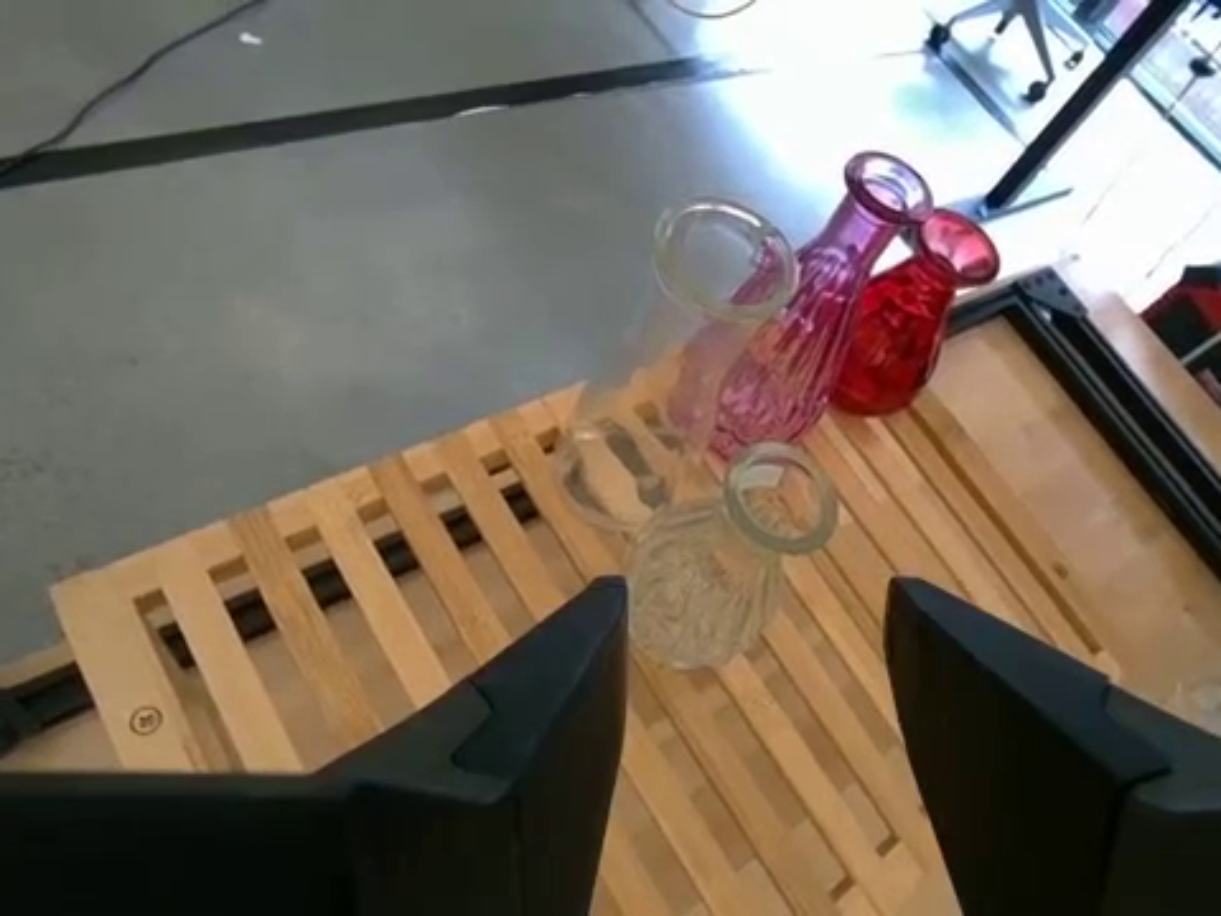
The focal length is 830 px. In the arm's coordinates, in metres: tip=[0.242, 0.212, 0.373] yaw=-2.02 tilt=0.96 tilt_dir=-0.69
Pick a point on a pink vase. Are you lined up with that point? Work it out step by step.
Pink vase: at (782, 380)
Going straight down, the gripper lands at: (506, 844)
Error right in the picture ≈ 0.091 m
Error up in the picture ≈ 0.186 m
Picture right, in the arm's axes = (cos(yaw), sin(yaw)) = (cos(-2.02), sin(-2.02)) = (-0.434, -0.901)
Picture up, in the arm's axes = (-sin(yaw), cos(yaw)) = (0.901, -0.434)
Move = error right × picture right + error up × picture up = 0.091 × (-0.434, -0.901) + 0.186 × (0.901, -0.434) = (0.128, -0.163) m
Goal = tip + move = (0.242, 0.212) + (0.128, -0.163) = (0.370, 0.049) m
Distance to move = √(0.128² + (-0.163)²) = 0.207 m
Lined up (within 0.02 m)? 0.207 ≥ 0.02, so no
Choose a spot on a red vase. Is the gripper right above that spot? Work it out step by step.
Red vase: at (901, 319)
Going straight down, the gripper lands at: (506, 844)
Error right in the picture ≈ 0.151 m
Error up in the picture ≈ 0.229 m
Picture right, in the arm's axes = (cos(yaw), sin(yaw)) = (cos(-2.02), sin(-2.02)) = (-0.434, -0.901)
Picture up, in the arm's axes = (-sin(yaw), cos(yaw)) = (0.901, -0.434)
Move = error right × picture right + error up × picture up = 0.151 × (-0.434, -0.901) + 0.229 × (0.901, -0.434) = (0.141, -0.235) m
Goal = tip + move = (0.242, 0.212) + (0.141, -0.235) = (0.383, -0.023) m
Distance to move = √(0.141² + (-0.235)²) = 0.274 m
Lined up (within 0.02 m)? 0.274 ≥ 0.02, so no
